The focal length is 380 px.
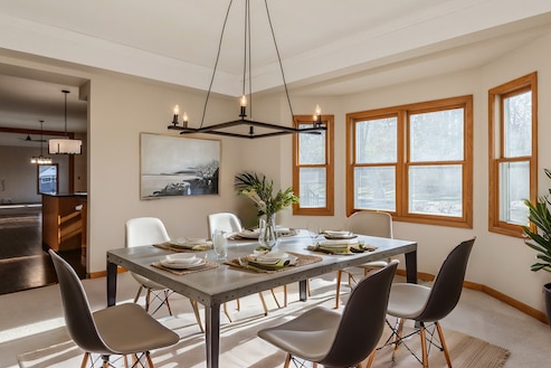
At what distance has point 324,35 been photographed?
399 cm

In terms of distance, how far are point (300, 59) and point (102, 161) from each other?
106 inches

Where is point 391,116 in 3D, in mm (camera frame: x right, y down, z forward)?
(1526, -895, 5115)

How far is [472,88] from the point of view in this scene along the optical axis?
4.35 meters

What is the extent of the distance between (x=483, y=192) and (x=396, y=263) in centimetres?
307

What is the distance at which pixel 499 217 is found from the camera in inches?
164

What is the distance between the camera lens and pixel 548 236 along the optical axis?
3040 mm

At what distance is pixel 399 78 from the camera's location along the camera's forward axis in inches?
183

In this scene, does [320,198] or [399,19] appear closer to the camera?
[399,19]

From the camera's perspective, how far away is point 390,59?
3910mm

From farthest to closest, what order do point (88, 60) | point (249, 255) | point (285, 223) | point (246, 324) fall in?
point (285, 223)
point (88, 60)
point (246, 324)
point (249, 255)

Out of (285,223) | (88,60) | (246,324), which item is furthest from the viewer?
(285,223)

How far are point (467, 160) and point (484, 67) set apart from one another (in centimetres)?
102

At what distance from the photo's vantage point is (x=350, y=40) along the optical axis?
407 cm

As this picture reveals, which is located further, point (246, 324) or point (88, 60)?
point (88, 60)

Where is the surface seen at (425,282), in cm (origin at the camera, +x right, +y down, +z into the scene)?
(172, 113, 462)

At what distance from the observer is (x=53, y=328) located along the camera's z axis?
9.89ft

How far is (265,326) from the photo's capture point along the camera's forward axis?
3176 millimetres

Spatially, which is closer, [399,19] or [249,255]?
[249,255]

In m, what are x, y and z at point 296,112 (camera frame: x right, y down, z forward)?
(0.29, -1.03, 5.42)

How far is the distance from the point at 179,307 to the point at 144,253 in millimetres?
1140

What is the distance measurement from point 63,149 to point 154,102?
10.8ft

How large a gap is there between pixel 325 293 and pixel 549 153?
2.37m
